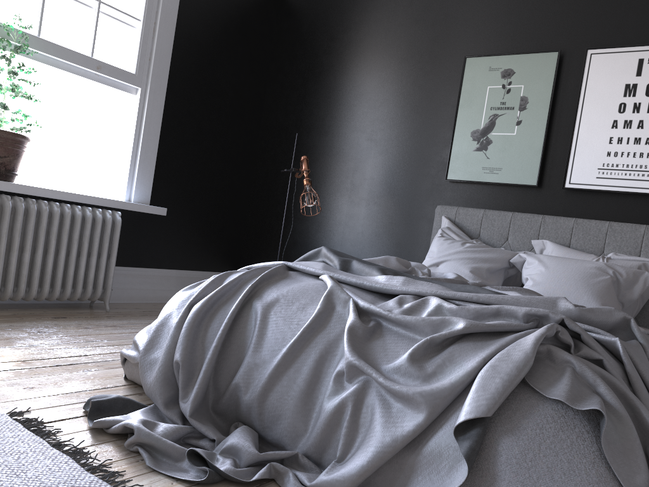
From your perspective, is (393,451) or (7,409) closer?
(393,451)

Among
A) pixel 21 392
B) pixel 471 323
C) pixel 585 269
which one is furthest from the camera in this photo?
pixel 585 269

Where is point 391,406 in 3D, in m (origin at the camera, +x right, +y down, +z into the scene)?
(0.22, 0.51, 1.88)

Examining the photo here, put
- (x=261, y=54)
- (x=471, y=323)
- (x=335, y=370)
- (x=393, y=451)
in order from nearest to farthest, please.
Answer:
1. (x=393, y=451)
2. (x=471, y=323)
3. (x=335, y=370)
4. (x=261, y=54)

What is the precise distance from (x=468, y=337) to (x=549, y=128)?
3072 mm

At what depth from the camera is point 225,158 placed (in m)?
5.90

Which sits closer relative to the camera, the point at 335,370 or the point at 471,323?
the point at 471,323

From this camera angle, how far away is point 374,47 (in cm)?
544

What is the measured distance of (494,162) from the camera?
15.1 feet

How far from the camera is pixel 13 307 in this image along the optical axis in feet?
13.6

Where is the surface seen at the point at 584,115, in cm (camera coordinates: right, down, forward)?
(196, -105, 424)

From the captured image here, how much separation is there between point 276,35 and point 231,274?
4.27 metres

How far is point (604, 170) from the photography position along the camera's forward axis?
163 inches

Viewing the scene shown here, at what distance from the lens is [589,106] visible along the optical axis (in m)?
4.22

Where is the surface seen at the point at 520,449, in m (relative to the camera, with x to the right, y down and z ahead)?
(0.57, 0.56, 1.63)

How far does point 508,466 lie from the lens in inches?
63.4

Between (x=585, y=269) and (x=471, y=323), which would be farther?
(x=585, y=269)

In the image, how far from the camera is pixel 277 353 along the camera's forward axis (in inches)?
87.5

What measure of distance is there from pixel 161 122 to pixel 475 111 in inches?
111

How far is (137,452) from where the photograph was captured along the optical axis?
2.02 metres

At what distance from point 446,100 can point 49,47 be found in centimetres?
323

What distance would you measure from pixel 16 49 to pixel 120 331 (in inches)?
80.1

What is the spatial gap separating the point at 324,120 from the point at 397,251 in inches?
63.0
